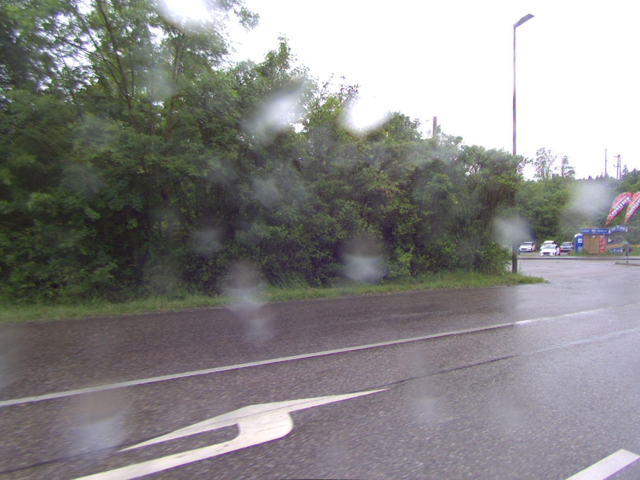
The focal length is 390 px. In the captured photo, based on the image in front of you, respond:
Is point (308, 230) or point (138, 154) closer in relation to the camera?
point (138, 154)

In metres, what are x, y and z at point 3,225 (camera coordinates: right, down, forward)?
(-6.60, -0.28, 8.24)

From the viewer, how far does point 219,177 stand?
10.1 m

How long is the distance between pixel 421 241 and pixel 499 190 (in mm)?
3820

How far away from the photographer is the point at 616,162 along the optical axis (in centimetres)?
7849

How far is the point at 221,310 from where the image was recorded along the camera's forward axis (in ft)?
33.5

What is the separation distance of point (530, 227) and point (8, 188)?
70.3 meters

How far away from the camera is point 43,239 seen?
30.1ft

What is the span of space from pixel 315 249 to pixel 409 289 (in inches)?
115

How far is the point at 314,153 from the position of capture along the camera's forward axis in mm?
12763

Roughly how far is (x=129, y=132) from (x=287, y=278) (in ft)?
18.0

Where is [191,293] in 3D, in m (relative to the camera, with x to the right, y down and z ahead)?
(-3.14, 1.26, 9.66)

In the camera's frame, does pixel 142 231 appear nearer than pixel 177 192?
Yes

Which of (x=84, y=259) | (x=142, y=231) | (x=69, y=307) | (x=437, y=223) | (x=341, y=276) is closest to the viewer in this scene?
(x=69, y=307)

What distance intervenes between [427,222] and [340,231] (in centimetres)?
478

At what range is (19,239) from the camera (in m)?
8.57

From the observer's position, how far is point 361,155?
14985 millimetres

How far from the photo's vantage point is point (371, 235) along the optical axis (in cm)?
1402

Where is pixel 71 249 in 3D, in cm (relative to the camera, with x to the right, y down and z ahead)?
(-586, 22, 930)

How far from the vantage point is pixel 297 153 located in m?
12.1

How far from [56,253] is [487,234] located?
14.4m

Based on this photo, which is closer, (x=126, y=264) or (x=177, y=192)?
(x=126, y=264)

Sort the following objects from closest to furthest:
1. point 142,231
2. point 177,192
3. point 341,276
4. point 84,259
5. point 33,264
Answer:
1. point 33,264
2. point 84,259
3. point 142,231
4. point 177,192
5. point 341,276
